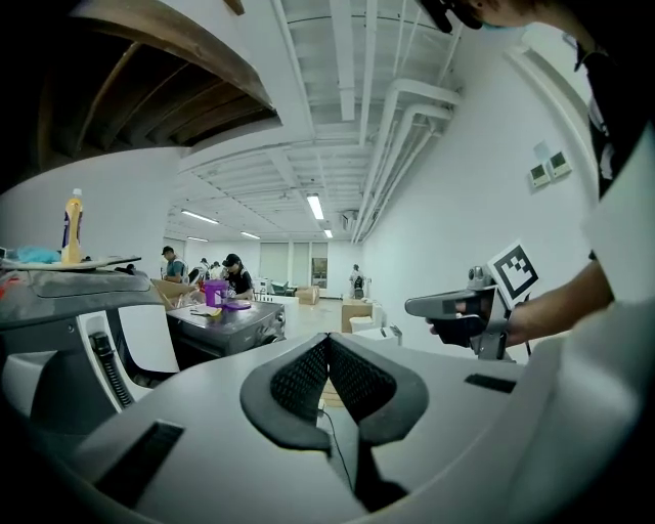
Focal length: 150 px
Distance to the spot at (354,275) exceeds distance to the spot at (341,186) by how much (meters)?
2.15m
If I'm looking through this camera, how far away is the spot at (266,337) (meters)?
0.77m
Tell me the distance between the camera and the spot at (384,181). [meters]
1.80m
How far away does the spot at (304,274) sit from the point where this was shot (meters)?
5.20m
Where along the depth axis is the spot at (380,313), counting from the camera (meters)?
2.69m
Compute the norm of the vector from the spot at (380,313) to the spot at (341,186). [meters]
2.45m
